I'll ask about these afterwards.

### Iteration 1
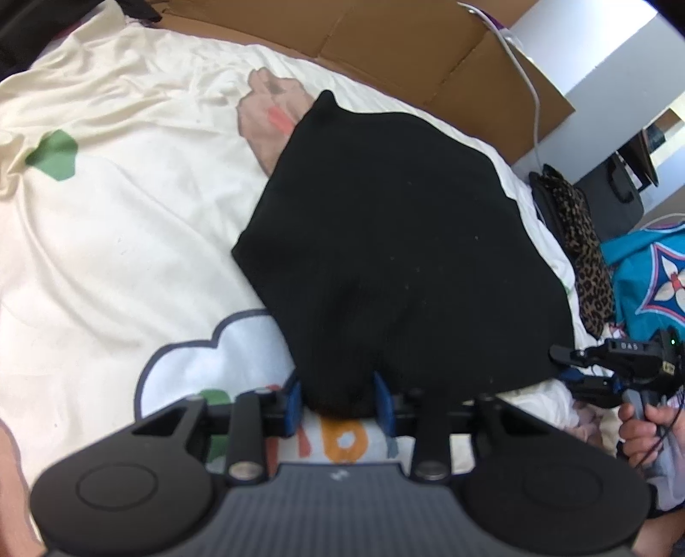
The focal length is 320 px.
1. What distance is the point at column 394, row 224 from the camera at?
roughly 21.0 centimetres

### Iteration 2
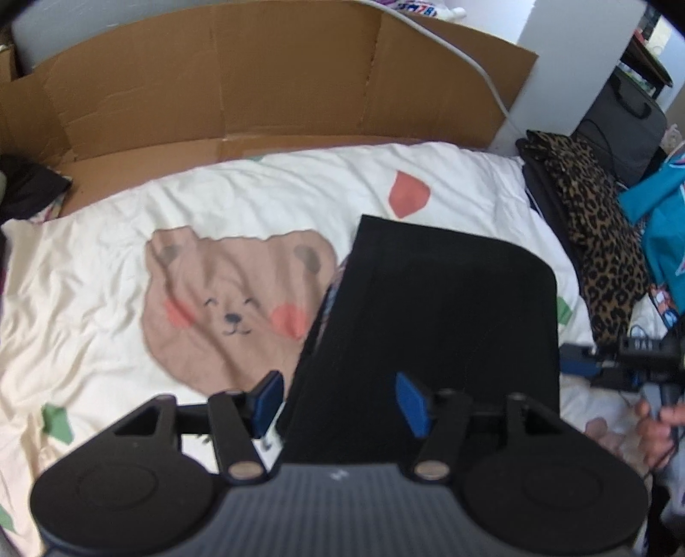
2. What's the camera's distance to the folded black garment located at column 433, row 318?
roughly 25.8 centimetres
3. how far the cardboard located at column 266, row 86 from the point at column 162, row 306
roughly 31.9 centimetres
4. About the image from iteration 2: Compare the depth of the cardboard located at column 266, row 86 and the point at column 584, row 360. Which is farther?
the cardboard located at column 266, row 86

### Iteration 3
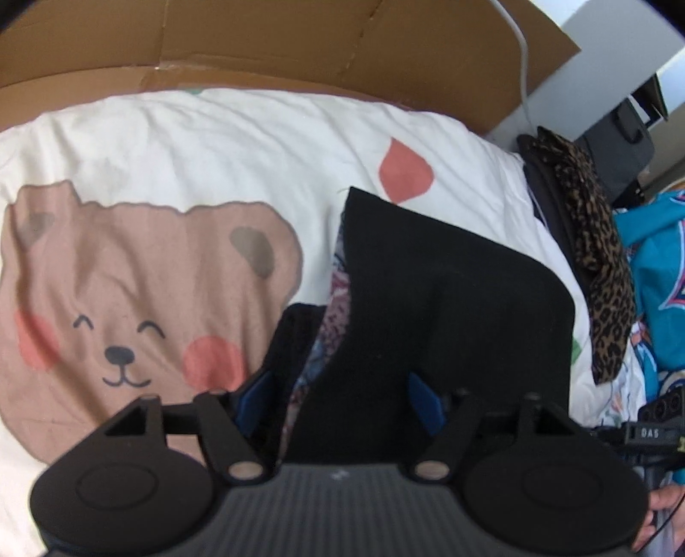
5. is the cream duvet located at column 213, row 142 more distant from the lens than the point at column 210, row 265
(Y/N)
Y
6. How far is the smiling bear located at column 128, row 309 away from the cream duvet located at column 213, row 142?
roughly 13.3 centimetres
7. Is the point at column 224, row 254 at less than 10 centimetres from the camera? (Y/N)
N
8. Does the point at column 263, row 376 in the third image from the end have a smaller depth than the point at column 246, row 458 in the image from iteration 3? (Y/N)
N
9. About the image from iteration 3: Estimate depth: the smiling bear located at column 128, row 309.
roughly 13.7 centimetres
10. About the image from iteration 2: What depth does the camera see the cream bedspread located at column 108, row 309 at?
roughly 26.2 centimetres
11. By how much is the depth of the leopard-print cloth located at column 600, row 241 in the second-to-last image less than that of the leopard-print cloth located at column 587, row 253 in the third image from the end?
10.3 centimetres
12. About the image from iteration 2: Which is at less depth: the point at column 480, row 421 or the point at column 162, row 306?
the point at column 480, row 421
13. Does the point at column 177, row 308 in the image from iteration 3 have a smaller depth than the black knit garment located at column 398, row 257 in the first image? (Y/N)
Y
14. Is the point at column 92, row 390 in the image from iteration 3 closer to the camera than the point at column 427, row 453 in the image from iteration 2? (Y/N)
N
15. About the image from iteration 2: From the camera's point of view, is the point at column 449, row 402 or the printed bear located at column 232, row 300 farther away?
the printed bear located at column 232, row 300
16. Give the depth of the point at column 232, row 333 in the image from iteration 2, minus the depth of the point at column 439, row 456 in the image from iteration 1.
21.4 centimetres
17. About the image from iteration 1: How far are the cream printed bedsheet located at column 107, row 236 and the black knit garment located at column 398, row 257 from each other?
roughly 17.4 centimetres
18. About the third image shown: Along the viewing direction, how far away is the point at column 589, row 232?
roughly 27.8 centimetres
